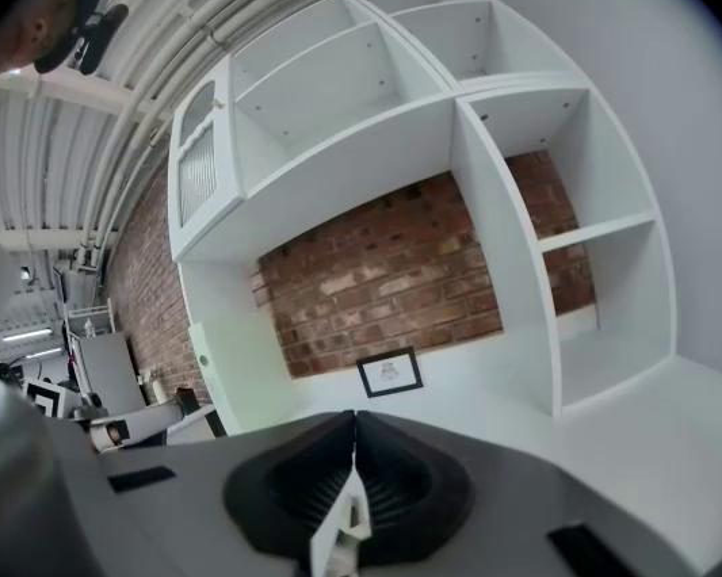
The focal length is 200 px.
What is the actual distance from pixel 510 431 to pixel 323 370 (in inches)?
22.75

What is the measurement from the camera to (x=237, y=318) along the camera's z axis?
50.1 centimetres

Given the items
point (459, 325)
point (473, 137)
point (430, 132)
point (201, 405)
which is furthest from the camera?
point (201, 405)

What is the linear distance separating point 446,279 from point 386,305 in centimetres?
18.6

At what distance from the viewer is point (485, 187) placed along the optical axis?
0.298 m

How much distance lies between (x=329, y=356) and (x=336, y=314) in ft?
0.490

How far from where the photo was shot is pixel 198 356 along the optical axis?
1.303 feet

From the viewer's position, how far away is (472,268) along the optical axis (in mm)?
526

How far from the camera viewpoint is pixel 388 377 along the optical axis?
49.5cm

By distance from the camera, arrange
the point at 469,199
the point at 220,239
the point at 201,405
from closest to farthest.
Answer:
the point at 469,199 → the point at 220,239 → the point at 201,405

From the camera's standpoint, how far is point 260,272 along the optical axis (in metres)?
0.739

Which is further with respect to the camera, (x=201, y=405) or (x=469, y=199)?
(x=201, y=405)

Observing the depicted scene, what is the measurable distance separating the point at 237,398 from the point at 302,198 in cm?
49.3

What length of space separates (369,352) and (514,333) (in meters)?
0.406

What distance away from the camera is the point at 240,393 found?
42.0 centimetres

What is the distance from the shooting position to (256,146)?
43.7 cm

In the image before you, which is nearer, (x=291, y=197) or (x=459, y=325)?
(x=291, y=197)

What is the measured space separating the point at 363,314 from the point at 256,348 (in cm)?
33.2

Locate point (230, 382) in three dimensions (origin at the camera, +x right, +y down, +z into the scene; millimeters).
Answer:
(-313, 220, 408)

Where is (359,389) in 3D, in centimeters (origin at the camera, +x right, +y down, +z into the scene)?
(-0.4, 28.9, 54.1)

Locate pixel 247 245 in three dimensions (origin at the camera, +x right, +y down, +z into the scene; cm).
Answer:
(-32.5, -12.7, 54.2)

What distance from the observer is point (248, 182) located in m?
0.376

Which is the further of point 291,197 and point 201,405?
point 201,405
